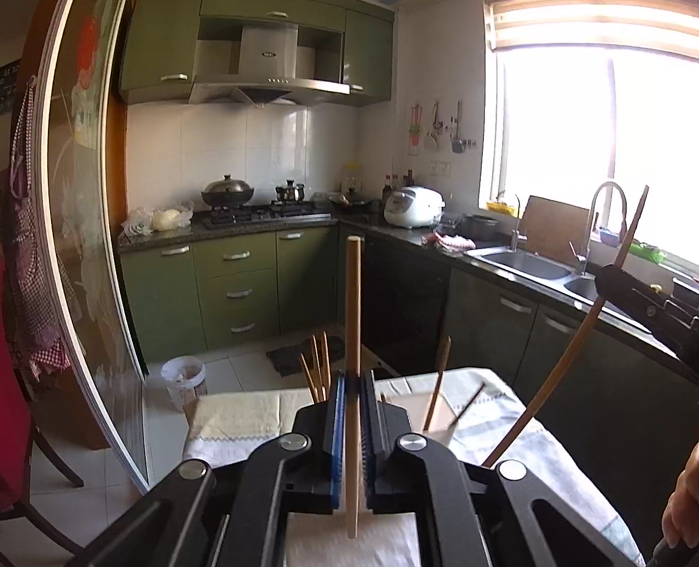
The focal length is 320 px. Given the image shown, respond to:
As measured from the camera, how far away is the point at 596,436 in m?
0.70

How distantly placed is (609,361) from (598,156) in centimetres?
102.9

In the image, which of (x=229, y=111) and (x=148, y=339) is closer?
(x=148, y=339)

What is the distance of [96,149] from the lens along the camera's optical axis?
954 mm

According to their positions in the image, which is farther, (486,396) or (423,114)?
(423,114)

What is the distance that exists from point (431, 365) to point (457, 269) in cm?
48.4

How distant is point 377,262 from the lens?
1624 millimetres

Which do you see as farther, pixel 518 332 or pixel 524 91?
pixel 524 91

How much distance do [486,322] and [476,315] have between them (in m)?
0.05

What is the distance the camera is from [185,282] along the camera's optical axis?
153.8 centimetres

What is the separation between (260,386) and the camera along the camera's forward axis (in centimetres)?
160.5

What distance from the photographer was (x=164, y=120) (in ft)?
5.30

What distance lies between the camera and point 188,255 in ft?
4.92

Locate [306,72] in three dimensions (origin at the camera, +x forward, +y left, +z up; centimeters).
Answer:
(196.0, 31.0, 154.6)

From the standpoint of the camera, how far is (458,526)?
0.05 meters

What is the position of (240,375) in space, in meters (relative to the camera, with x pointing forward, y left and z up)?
(1.676, 0.611, -0.513)

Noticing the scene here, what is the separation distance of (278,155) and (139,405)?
180.1 centimetres
